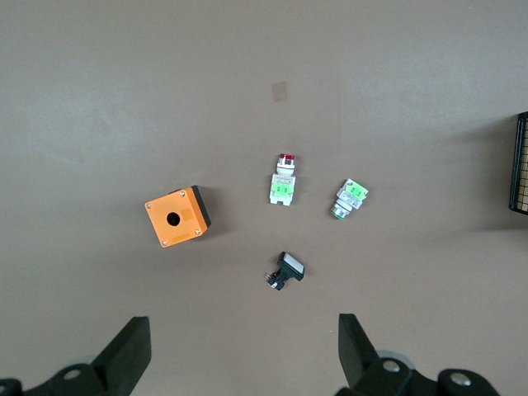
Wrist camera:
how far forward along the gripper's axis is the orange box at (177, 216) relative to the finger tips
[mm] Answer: 351 mm.
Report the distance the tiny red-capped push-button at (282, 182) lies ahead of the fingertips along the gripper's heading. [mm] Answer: 357 mm.
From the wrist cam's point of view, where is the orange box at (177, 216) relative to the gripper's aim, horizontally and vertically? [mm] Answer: Left: 133 mm and up: 7 mm.
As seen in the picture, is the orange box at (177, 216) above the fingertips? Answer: Yes.
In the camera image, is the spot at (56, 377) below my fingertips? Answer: Yes.
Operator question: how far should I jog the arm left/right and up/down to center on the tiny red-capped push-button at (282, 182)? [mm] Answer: Right: 35 mm and up: 61 mm.
